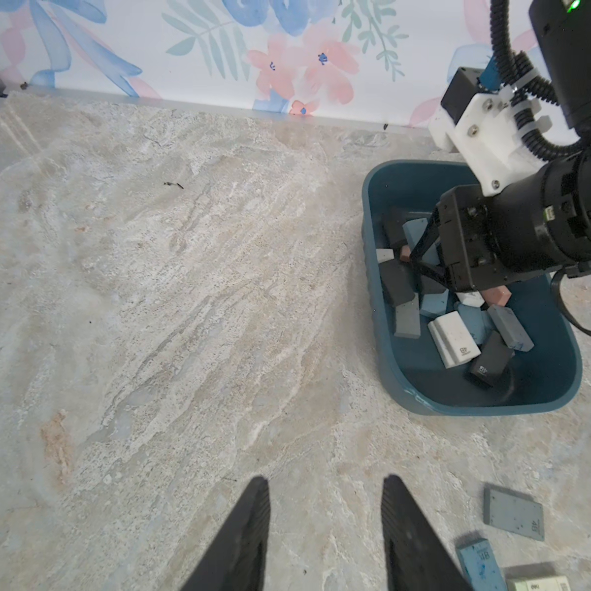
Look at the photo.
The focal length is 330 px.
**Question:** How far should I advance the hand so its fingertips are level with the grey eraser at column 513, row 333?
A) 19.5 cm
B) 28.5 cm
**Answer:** A

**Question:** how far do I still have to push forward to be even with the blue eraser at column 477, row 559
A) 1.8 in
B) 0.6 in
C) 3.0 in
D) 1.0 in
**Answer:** C

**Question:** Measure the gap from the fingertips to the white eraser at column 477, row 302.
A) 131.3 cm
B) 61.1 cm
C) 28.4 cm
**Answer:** C

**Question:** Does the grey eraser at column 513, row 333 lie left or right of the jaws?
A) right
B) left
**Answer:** A

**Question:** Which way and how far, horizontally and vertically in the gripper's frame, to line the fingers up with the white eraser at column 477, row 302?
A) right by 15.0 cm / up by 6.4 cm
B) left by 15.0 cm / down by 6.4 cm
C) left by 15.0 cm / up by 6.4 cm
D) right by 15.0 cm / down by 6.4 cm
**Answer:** D

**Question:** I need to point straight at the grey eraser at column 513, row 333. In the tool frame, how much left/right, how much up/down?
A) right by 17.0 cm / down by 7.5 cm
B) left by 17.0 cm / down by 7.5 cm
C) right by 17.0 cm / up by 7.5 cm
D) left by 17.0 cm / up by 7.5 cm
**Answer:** A

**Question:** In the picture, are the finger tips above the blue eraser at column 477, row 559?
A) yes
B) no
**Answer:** A

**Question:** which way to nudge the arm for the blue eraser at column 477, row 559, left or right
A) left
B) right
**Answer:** B

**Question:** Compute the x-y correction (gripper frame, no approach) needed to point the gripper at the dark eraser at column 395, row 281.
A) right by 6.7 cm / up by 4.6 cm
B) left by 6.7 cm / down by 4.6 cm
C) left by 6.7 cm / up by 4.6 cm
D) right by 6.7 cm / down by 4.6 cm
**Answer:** D

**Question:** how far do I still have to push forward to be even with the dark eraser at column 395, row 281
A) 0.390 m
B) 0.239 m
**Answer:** B

